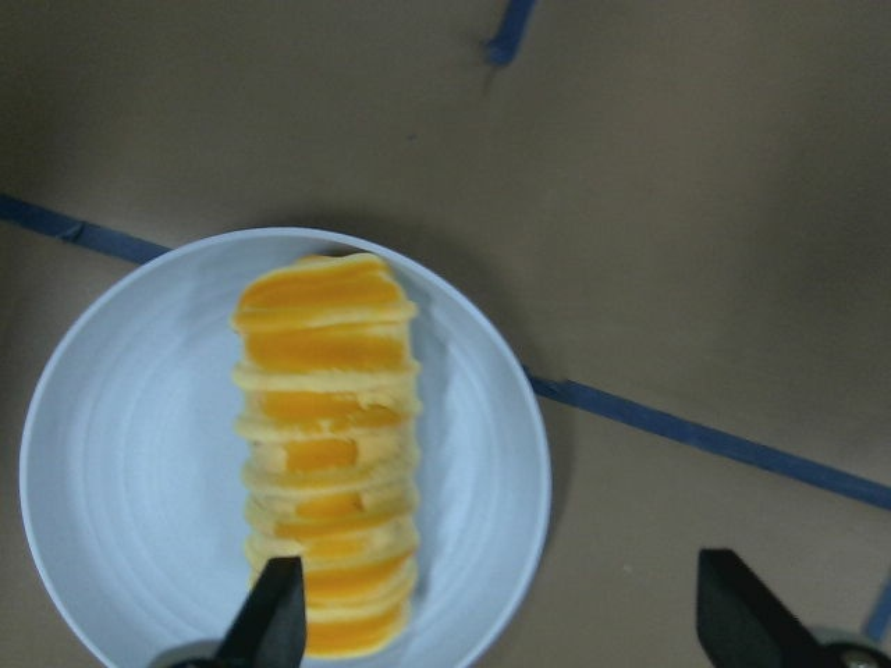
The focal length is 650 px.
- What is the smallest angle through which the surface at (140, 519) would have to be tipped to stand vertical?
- 79 deg
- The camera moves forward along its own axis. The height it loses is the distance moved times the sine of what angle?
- 83 deg
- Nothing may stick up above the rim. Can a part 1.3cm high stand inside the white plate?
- Yes
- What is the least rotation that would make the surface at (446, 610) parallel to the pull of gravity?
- 58 deg
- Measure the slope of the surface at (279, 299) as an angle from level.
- 22 deg
